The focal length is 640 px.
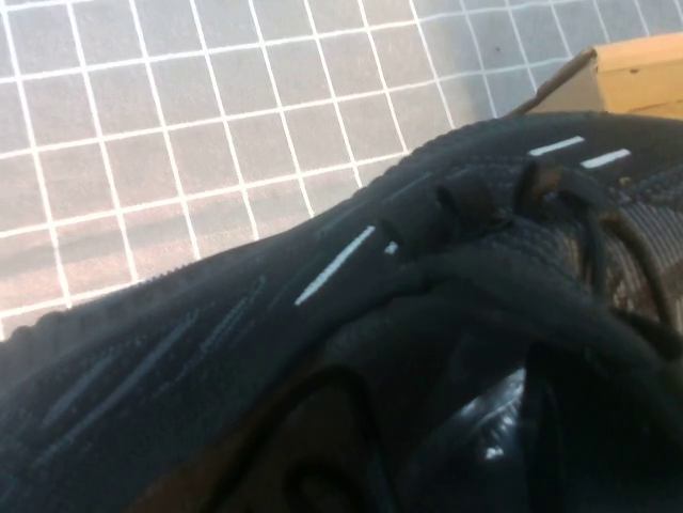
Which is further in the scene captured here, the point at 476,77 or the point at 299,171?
the point at 476,77

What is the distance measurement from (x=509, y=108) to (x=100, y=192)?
295 mm

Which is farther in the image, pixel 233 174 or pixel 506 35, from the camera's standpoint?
pixel 506 35

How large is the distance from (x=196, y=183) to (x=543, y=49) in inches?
11.25

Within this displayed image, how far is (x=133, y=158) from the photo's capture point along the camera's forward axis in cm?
41.0

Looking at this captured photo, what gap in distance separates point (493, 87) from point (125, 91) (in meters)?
0.26

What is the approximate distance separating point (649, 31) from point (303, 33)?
0.941 feet

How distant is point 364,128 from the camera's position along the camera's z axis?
45.0 centimetres

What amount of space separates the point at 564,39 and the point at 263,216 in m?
0.28

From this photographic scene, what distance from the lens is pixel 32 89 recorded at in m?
0.41

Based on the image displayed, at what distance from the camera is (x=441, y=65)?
18.65 inches

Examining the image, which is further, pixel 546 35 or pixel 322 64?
pixel 546 35

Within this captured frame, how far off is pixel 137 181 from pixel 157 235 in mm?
38

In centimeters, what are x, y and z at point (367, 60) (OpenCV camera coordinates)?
(2.5, -14.6, 46.2)

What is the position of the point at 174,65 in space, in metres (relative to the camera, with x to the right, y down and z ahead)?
(-0.105, -0.132, 0.429)

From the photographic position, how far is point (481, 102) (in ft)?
1.56

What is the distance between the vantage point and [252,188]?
0.42 metres

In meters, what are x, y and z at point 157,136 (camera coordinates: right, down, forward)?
(-0.113, -0.082, 0.417)

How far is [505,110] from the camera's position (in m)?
0.48

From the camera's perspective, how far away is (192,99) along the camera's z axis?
0.43 m

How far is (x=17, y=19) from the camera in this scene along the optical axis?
41.3 cm
